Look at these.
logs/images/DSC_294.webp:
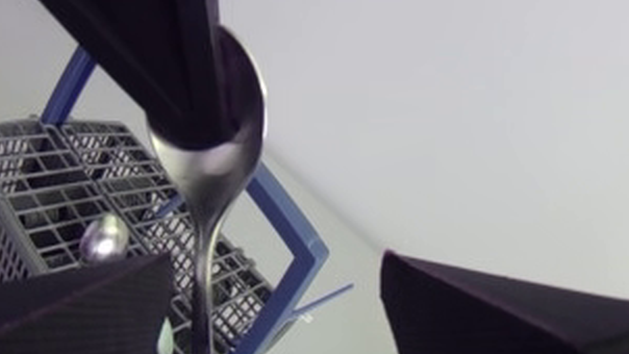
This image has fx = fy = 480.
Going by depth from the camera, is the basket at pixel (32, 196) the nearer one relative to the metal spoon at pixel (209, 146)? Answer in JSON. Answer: {"estimate": false}
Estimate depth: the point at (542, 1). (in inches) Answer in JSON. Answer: {"estimate_in": 24.1}
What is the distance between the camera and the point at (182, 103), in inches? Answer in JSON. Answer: {"estimate_in": 3.7}
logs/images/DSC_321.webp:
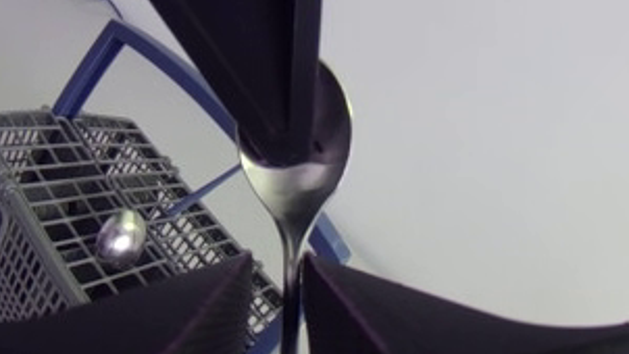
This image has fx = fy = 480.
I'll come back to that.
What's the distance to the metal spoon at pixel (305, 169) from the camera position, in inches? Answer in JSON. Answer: {"estimate_in": 4.5}
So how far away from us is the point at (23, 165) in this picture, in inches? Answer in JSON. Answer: {"estimate_in": 9.9}
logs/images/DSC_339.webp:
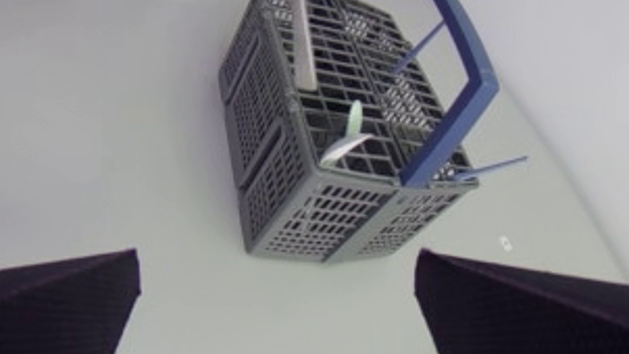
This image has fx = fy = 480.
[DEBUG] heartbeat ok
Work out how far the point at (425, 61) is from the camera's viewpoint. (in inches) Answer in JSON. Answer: {"estimate_in": 27.7}
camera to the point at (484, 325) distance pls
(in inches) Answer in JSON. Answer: {"estimate_in": 3.1}
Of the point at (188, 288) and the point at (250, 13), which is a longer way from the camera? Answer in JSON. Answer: {"estimate": "point at (250, 13)"}
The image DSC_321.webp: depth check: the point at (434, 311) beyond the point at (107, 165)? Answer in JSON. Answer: {"estimate": false}
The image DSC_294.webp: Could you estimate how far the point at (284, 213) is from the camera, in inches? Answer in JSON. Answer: {"estimate_in": 8.9}
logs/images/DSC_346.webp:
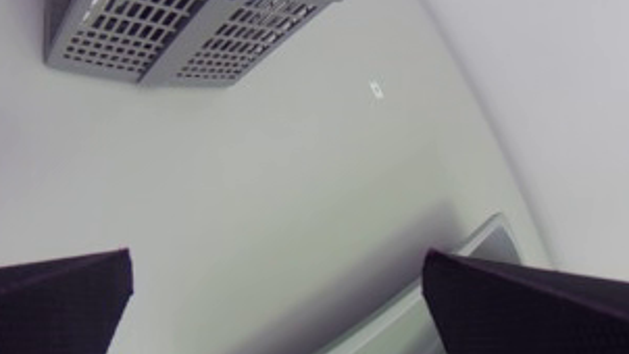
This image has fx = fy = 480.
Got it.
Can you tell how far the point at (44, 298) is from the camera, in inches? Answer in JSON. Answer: {"estimate_in": 2.5}
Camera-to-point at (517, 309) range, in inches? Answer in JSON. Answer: {"estimate_in": 2.7}
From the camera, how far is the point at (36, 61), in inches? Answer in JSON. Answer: {"estimate_in": 9.5}
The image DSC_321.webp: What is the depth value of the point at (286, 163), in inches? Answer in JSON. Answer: {"estimate_in": 4.5}
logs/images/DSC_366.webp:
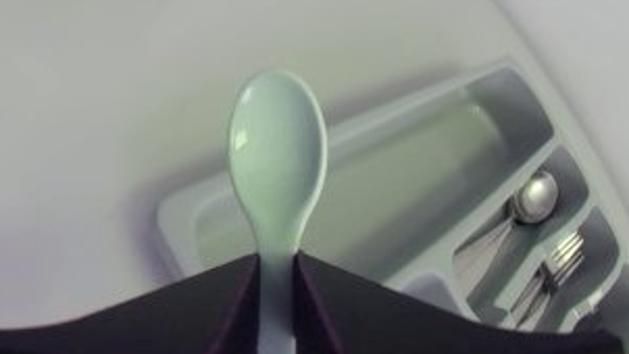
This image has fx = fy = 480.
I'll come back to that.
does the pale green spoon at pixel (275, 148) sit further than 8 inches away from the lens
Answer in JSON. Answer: {"estimate": false}
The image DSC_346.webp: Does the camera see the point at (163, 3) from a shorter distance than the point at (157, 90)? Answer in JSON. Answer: {"estimate": true}
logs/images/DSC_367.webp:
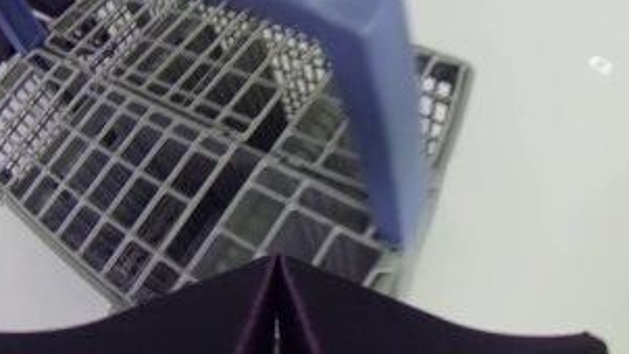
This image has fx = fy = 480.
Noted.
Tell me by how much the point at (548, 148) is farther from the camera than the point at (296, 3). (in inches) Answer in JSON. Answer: {"estimate_in": 8.3}
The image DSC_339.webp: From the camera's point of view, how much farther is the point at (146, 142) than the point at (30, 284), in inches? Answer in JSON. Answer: {"estimate_in": 12.6}
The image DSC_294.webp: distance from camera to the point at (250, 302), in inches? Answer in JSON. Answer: {"estimate_in": 11.9}
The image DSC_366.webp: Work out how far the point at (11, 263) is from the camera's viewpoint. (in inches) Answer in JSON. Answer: {"estimate_in": 6.9}
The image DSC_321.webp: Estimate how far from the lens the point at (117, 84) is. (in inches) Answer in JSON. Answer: {"estimate_in": 26.6}
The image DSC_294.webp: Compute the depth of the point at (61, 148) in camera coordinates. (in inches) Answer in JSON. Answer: {"estimate_in": 11.8}
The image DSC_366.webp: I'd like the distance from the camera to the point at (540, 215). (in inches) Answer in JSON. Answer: {"estimate_in": 15.2}
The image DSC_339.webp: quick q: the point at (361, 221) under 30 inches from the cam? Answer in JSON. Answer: {"estimate": true}
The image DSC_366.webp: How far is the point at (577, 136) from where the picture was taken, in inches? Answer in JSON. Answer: {"estimate_in": 22.5}
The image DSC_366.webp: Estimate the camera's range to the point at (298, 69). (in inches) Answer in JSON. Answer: {"estimate_in": 12.9}
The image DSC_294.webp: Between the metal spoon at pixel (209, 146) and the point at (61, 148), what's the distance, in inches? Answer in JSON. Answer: {"estimate_in": 10.0}
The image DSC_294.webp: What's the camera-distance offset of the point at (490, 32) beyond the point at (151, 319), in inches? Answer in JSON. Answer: {"estimate_in": 21.7}
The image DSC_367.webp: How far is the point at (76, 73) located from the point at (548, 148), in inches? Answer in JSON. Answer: {"estimate_in": 11.0}
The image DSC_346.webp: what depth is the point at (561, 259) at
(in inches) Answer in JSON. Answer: {"estimate_in": 26.4}
